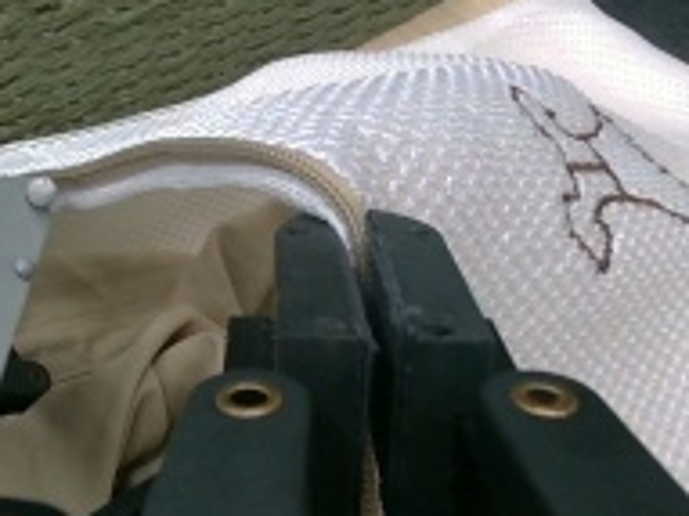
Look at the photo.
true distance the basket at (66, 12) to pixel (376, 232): 211 mm.
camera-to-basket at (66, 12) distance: 271 mm.
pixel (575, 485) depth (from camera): 63 mm.
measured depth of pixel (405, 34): 435 mm.
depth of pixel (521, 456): 66 mm.
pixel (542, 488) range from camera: 62 mm.
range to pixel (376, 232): 109 mm.
